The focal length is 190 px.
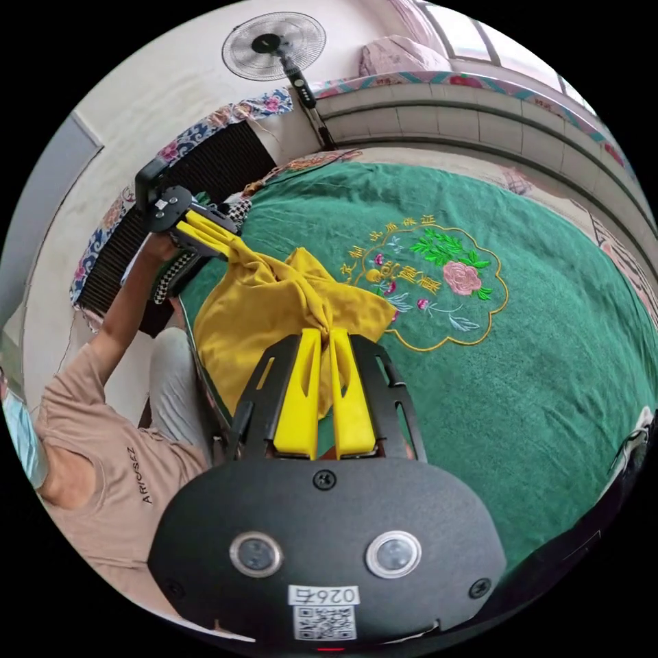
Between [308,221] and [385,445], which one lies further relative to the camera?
[308,221]

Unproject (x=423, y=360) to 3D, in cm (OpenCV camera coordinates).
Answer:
(13.9, 3.8, 27.0)

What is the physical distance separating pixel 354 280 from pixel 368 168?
1.660 feet

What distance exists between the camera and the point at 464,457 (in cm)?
19.1

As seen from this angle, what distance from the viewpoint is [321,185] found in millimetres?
599

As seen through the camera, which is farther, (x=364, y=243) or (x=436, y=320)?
(x=364, y=243)

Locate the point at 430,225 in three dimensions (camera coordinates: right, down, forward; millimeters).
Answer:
(220, -245, 356)

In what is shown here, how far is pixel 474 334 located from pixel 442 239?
0.697 feet

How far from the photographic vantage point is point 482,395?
213 mm

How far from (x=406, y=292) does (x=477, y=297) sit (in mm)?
125

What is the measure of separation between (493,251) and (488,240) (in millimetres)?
32

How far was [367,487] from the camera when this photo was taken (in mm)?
43

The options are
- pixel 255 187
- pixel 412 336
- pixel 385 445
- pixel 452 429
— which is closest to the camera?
pixel 385 445

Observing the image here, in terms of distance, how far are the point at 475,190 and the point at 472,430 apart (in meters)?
0.545

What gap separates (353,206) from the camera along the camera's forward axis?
487 millimetres

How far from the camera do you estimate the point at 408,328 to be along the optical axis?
0.979 feet

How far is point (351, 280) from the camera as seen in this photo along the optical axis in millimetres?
381

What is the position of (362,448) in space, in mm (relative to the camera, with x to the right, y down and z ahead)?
(11, 40, 61)

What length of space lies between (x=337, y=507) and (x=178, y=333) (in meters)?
0.666

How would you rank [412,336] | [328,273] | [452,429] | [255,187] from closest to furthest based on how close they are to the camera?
[452,429]
[412,336]
[328,273]
[255,187]

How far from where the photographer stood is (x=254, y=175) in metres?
0.938

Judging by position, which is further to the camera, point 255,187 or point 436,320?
point 255,187

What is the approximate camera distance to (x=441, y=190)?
365 millimetres
